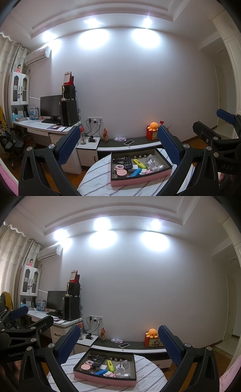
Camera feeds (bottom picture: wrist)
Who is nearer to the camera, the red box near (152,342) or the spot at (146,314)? In the depth comparison of the red box near (152,342) and the spot at (146,314), the closer one is the red box near (152,342).
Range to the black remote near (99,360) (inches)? Along the camera's viewing axis, the black remote near (99,360) is 16.2 inches out.
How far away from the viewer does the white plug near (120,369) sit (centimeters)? The camera sees the white plug near (120,369) at a depth of 33.5 centimeters.
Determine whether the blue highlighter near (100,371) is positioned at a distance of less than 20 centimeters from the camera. No.
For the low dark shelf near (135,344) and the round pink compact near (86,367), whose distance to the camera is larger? Of the pair the low dark shelf near (135,344) and the round pink compact near (86,367), the one farther out is the low dark shelf.
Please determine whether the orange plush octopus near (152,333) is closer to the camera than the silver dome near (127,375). No.
